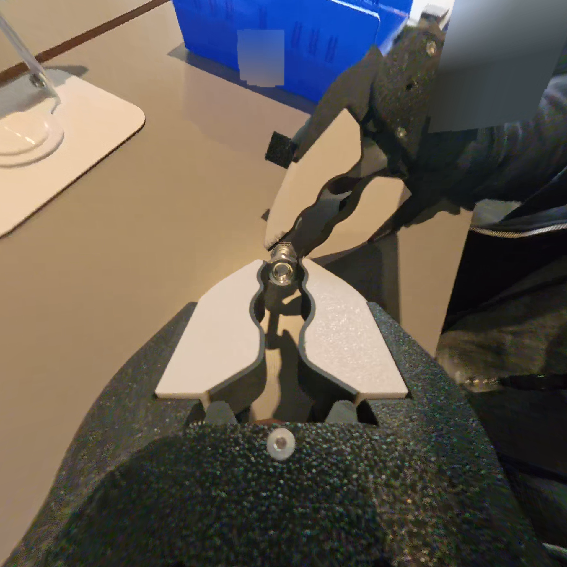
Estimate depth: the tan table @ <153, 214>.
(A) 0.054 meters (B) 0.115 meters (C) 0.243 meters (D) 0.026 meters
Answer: C
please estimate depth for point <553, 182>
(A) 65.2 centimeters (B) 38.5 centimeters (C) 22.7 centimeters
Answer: C
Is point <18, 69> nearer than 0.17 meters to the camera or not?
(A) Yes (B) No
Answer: B
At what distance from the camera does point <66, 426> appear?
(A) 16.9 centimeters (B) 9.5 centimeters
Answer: A
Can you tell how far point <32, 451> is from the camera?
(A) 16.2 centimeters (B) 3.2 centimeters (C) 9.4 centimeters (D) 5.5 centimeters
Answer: A
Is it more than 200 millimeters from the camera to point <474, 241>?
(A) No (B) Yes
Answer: B
